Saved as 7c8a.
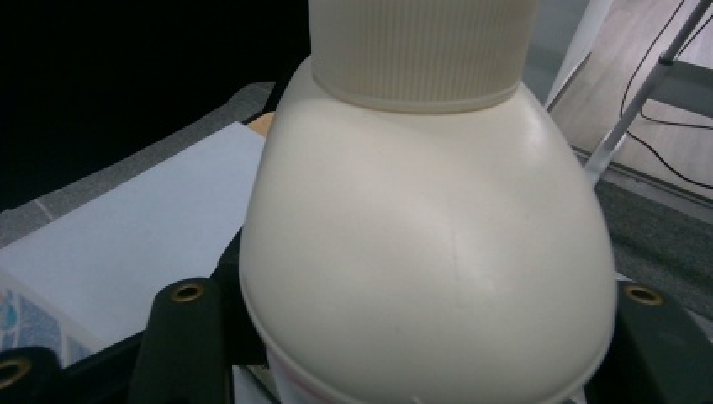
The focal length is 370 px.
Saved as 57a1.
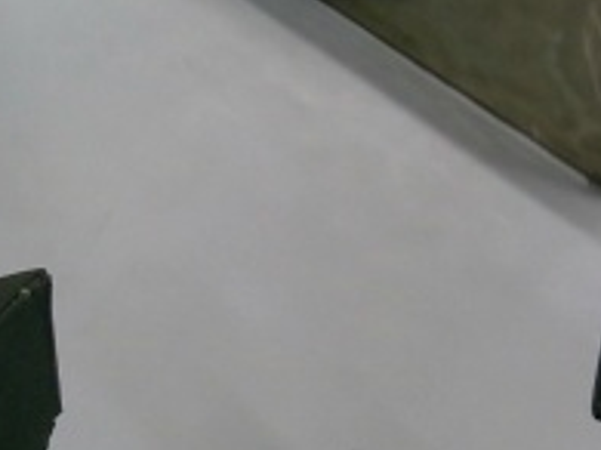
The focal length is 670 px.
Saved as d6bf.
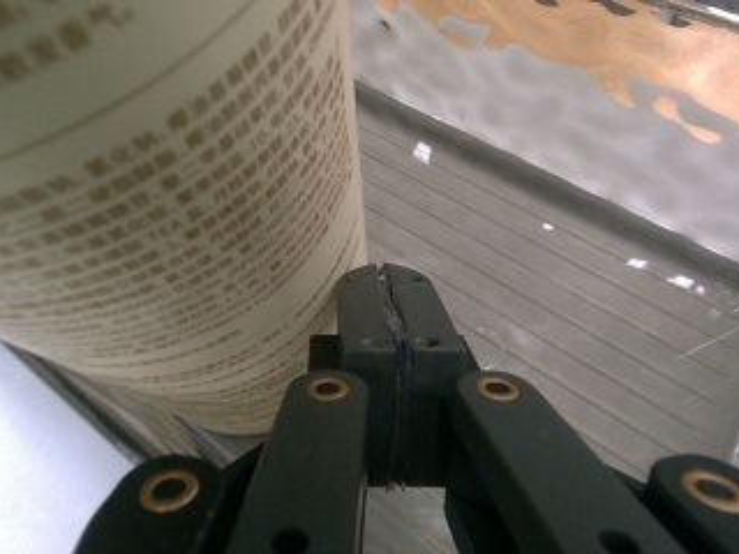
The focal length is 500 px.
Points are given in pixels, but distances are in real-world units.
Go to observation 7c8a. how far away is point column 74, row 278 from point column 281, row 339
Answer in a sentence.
distance from point column 281, row 339 to point column 74, row 278 is roughly 366 millimetres
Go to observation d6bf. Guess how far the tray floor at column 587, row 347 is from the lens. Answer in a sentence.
The distance between the lens and the tray floor at column 587, row 347 is 166 millimetres.
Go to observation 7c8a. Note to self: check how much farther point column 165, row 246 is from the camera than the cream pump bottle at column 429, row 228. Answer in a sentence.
The distance from the camera to point column 165, row 246 exceeds that to the cream pump bottle at column 429, row 228 by 296 millimetres.
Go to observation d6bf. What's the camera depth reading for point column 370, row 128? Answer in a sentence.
From the look of it, point column 370, row 128 is 205 millimetres from the camera.
